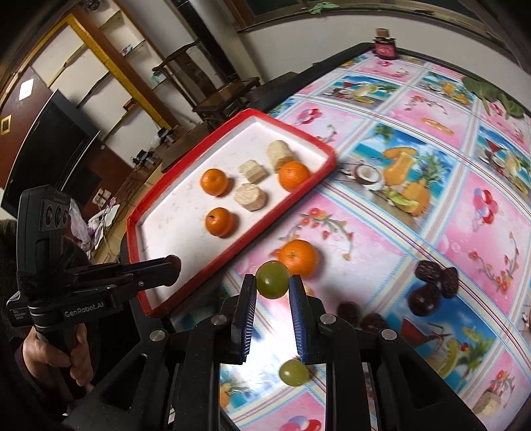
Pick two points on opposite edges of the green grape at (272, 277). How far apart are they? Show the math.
Physical size: about 2.5 cm
Edge pixels: (272, 260), (272, 299)
Size in pixels = 299 - 260 = 39 px
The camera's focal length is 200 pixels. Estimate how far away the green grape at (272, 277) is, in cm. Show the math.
Depth = focal length * physical size / size in pixels = 200 * 2.5 / 39 = 12.8 cm
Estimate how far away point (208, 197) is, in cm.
28.0
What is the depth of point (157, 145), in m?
1.599
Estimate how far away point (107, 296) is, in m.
0.098
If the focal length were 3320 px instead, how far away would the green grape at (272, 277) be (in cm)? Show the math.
Depth = focal length * physical size / size in pixels = 3320 * 2.5 / 39 = 212.8 cm
